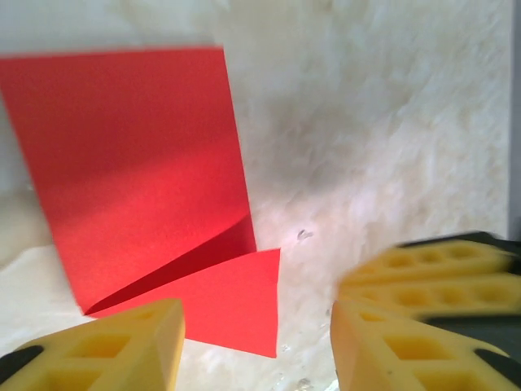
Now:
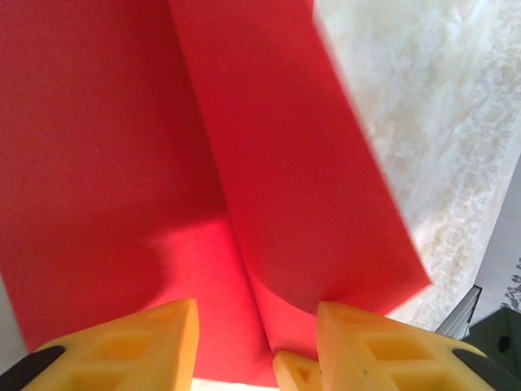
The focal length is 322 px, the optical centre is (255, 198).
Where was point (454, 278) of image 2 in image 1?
hidden
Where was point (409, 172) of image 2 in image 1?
[356, 154]
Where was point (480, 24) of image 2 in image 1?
[387, 26]
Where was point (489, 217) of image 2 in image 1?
[495, 183]
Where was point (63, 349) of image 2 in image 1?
on the gripper
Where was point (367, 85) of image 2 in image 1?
[281, 98]
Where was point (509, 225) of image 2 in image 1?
out of view
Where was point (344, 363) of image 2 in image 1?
on the gripper
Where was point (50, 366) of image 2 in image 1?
on the gripper
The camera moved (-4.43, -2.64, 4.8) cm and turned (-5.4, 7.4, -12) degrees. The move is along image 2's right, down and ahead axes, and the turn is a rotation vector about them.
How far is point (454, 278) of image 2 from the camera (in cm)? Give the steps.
In image 1: hidden, so can't triangulate
Depth by eye ~ 40.2 cm
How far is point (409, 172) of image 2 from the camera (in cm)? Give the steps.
In image 1: (356, 154)
Lens distortion: small
With the camera's turn undone = (356, 154) rotated by (5.4, -7.4, 12) degrees = (323, 142)
Disparity in x = 323 - 409 = -86 px
Pixels from centre = 323 - 255 = 68 px
Depth = (focal length * move right - pixels from centre * move ahead) / disparity = (322 * (-4.43) - 68 * 4.8) / (-86) = (-1426.46 - 326.4) / (-86) = -1752.86 / (-86) = 20.4 cm
